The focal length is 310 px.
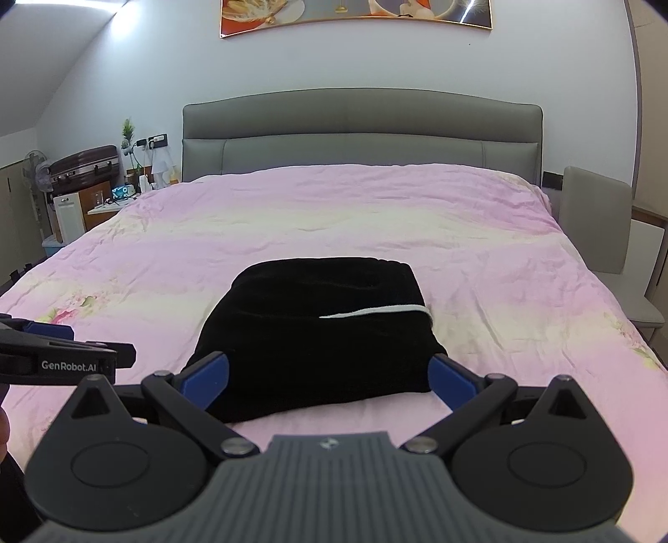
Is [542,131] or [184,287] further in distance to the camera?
[542,131]

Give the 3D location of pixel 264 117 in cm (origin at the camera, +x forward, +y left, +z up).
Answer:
(137.0, 33.9, 80.2)

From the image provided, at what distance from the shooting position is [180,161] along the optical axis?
1673mm

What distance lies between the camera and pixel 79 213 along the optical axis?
1.526m

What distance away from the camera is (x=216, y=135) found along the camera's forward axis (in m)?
1.450

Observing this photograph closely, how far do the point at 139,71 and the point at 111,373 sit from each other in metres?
2.294

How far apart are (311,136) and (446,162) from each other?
618 millimetres

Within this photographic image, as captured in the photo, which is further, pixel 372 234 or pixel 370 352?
pixel 372 234

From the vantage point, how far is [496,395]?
0.076 m

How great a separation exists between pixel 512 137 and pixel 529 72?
0.434 meters

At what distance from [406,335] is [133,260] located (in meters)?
0.713

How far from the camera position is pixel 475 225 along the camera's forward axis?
82.8 centimetres

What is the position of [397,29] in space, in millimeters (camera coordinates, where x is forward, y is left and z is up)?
(1143, -315, 1226)

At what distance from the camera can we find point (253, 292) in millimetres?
461

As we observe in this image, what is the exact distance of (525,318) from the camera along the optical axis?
1.518 ft

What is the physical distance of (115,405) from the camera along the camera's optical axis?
0.062m
